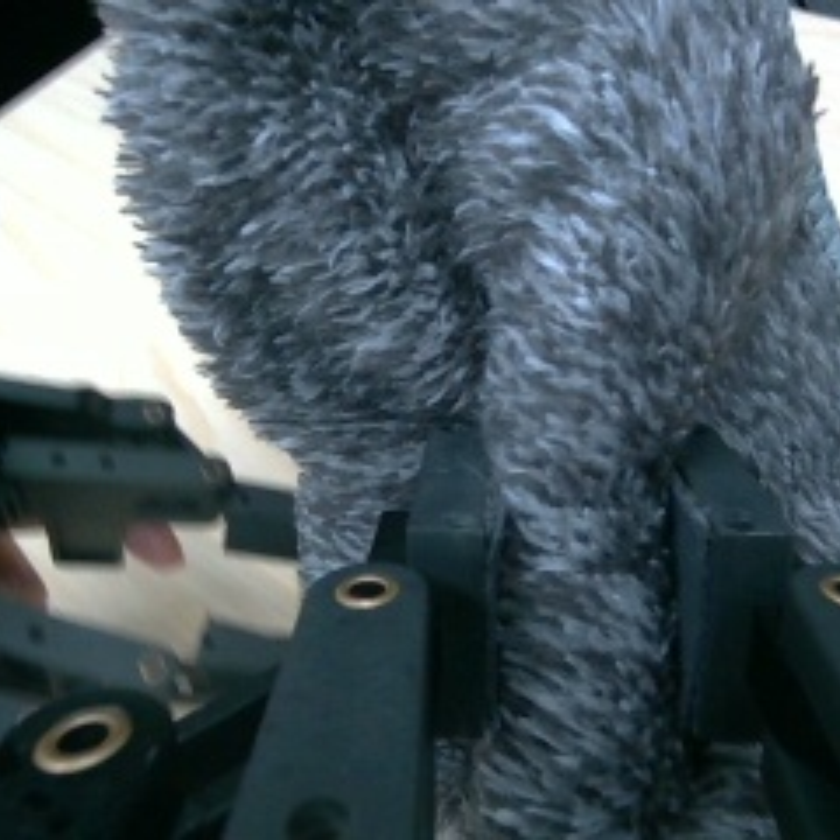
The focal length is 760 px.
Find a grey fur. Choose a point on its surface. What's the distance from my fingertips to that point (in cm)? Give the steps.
Where the fingertips would meet: at (562, 463), depth ≈ 11.2 cm
Grey fur: at (516, 225), depth ≈ 8.2 cm
Forward = object depth - fingertip depth = 8.2 - 11.2 = -3.0 cm
Right of the fingertips ≈ -0.7 cm
Down from the fingertips ≈ -2.7 cm
Total distance = √(forward² + right² + down²) = √((-3.0)² + (-0.7)² + (-2.7)²) = 4.1 cm
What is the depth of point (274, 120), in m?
0.082
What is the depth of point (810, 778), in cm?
6.7
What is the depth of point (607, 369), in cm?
8.0
